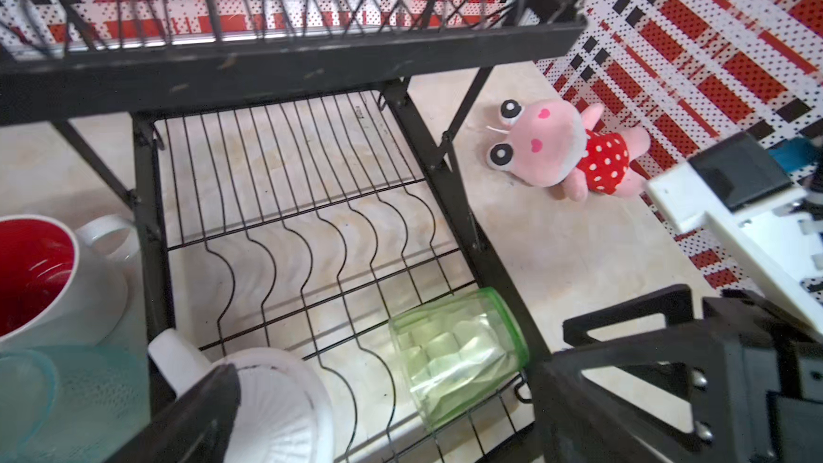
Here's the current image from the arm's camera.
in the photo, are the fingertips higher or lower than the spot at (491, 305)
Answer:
lower
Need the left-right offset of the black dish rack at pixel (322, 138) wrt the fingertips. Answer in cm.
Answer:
7.3 cm to the left
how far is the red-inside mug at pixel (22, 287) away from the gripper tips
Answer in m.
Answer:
approximately 0.316 m
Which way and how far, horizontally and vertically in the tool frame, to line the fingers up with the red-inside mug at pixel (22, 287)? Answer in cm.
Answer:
27.9 cm to the left, 7.7 cm down
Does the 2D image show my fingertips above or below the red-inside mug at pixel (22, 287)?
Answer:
below
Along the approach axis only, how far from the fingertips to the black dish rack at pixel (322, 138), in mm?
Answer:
approximately 319 mm
